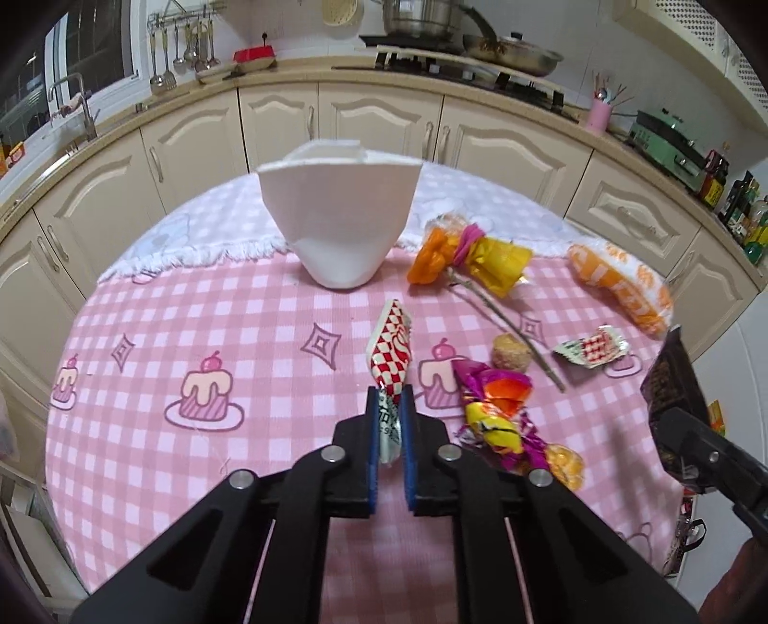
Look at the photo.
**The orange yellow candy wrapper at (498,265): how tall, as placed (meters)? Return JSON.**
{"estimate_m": 0.040}

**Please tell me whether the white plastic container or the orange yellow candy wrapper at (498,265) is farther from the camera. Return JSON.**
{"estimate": "orange yellow candy wrapper"}

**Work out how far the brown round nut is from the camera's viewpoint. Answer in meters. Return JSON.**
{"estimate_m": 0.162}

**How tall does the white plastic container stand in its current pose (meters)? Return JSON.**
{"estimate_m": 0.091}

